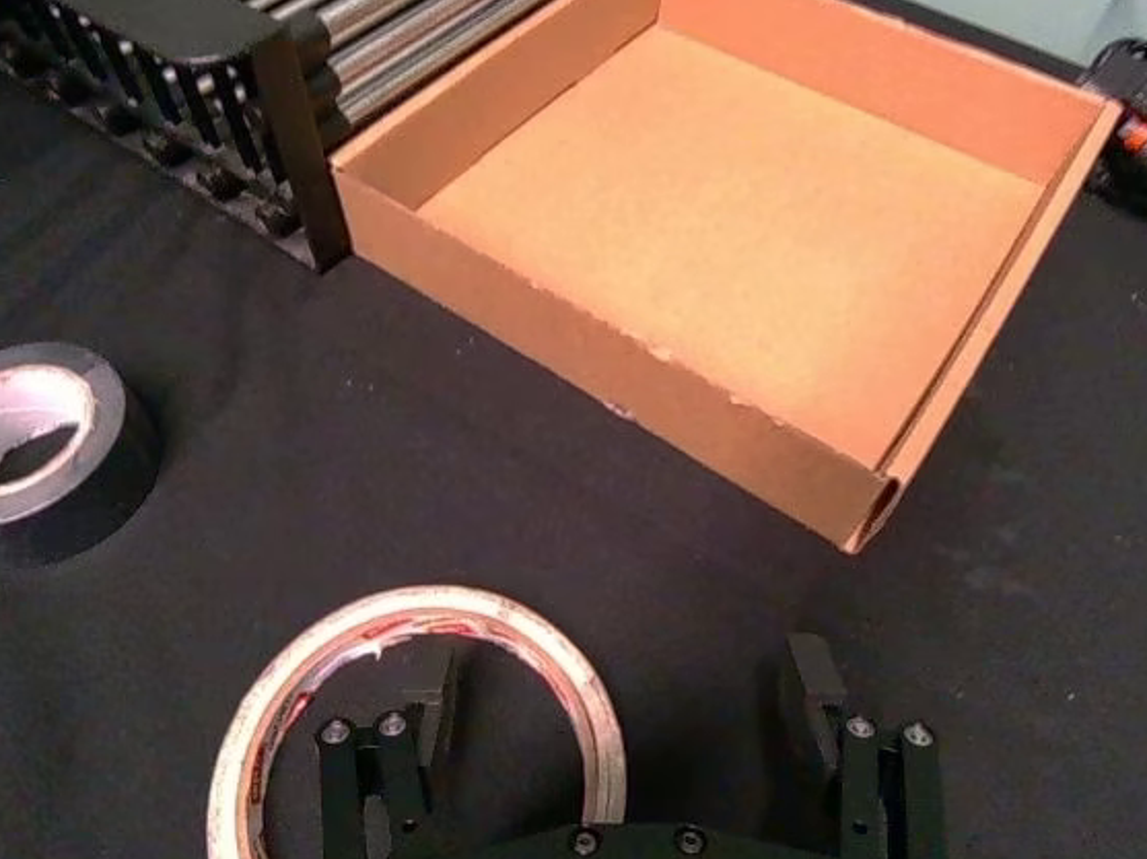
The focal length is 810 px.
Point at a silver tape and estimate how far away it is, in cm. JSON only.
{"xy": [87, 478], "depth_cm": 20.9}
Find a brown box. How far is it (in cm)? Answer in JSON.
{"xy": [589, 353], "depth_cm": 23.8}
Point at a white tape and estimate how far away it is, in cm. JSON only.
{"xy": [414, 616], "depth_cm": 21.0}
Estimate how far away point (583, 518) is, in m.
0.231
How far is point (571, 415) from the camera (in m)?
0.251
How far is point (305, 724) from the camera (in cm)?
19.7
